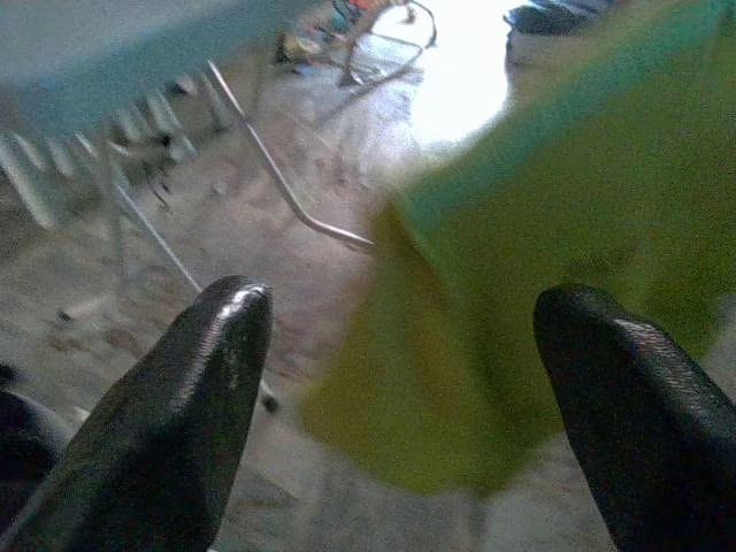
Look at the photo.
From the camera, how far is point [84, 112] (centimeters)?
Approximately 33.8 centimeters.

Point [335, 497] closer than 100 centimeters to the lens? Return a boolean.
True

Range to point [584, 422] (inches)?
Approximately 3.1 inches.

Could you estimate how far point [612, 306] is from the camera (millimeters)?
Approximately 81 millimeters.

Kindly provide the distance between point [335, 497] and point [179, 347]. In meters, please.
Approximately 0.865 meters.

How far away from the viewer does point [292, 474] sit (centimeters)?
Approximately 86.1 centimeters.

